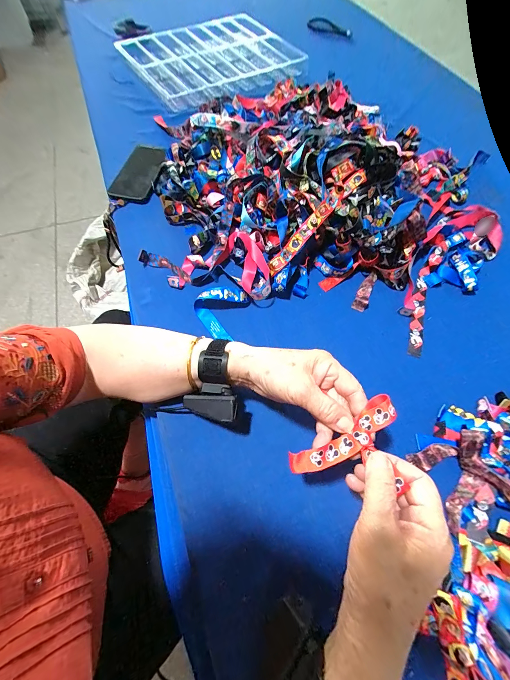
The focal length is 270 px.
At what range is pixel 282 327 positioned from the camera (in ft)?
1.404

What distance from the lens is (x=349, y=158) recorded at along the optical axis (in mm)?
412

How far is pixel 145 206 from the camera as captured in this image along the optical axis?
1.669 ft

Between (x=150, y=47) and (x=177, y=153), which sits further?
(x=150, y=47)

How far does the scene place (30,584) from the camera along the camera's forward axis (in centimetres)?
21.1

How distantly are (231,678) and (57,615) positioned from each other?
0.555ft

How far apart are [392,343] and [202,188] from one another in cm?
40.6

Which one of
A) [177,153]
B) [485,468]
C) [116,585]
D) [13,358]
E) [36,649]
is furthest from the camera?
[177,153]

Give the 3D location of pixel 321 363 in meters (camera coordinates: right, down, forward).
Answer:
(0.070, 0.025, 0.282)

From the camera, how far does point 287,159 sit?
1.421ft

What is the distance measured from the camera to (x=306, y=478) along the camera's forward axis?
0.319 meters

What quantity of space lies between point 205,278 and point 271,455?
285 millimetres

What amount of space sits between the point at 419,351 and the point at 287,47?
41.62 inches

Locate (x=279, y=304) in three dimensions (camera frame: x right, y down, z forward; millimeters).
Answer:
(39, -57, 426)

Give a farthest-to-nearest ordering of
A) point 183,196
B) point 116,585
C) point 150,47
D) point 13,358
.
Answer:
point 150,47
point 183,196
point 116,585
point 13,358

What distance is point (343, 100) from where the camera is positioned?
0.634 meters

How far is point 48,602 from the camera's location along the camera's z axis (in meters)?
0.212

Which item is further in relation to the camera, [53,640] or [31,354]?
[31,354]

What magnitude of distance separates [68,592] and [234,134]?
2.237ft

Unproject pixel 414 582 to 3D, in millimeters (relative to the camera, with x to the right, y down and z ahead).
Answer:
(111, 169, 187)

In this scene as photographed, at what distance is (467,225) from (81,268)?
1.107m

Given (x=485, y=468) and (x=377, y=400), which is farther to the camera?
(x=485, y=468)

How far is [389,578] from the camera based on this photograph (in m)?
0.184
